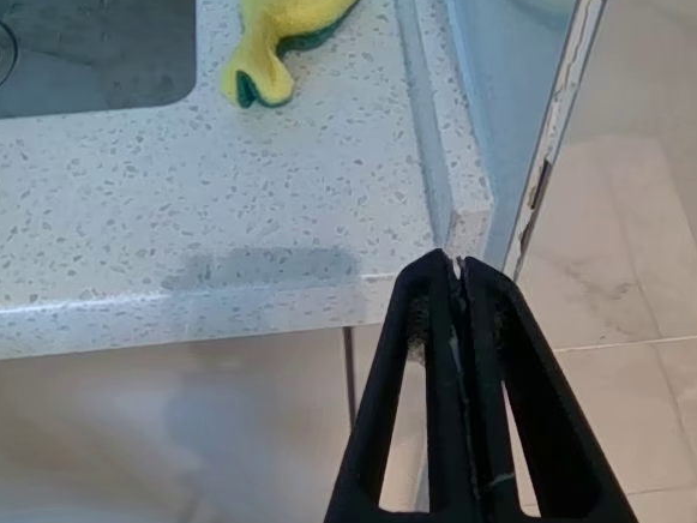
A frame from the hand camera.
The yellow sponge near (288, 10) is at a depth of 368 millimeters.
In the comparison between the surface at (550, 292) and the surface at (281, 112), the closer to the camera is the surface at (550, 292).
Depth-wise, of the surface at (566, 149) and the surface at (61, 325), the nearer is the surface at (566, 149).
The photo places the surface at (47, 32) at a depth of 710 millimeters.
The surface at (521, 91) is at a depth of 241 millimeters.
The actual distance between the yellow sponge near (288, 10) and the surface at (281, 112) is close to 50 millimeters.
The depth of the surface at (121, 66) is 686 millimeters.
